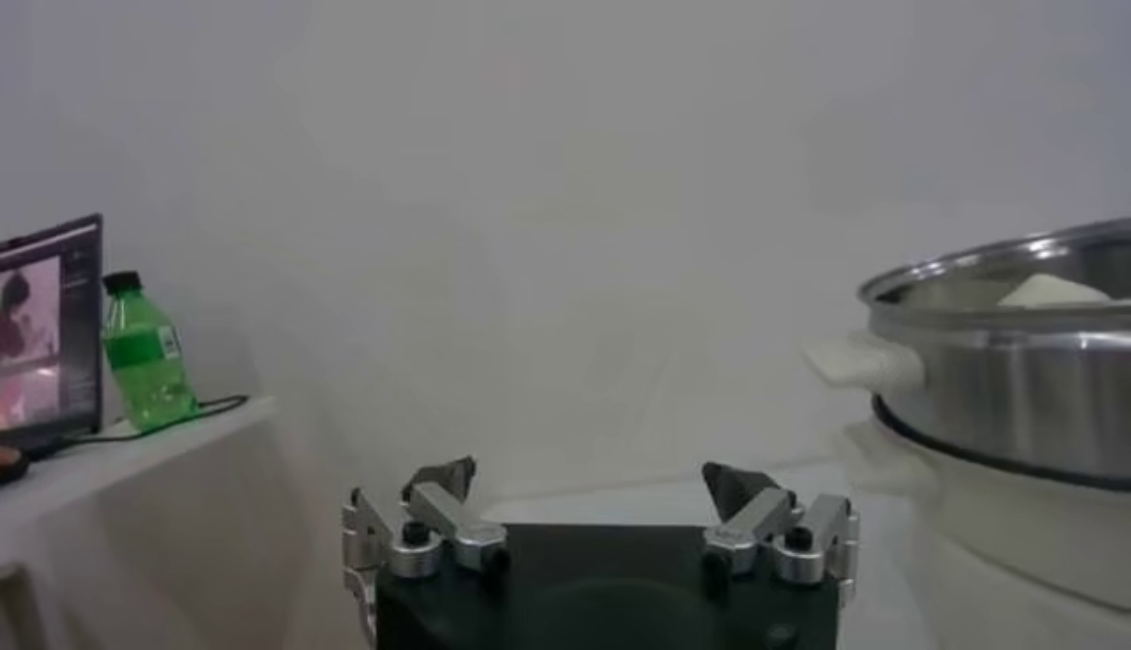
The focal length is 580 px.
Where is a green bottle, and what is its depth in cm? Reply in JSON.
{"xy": [147, 354], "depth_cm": 59.0}
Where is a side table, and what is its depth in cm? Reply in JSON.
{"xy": [124, 460], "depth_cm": 49.9}
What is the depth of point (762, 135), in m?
0.600
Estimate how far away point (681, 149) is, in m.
0.623
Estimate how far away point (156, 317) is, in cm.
60.4
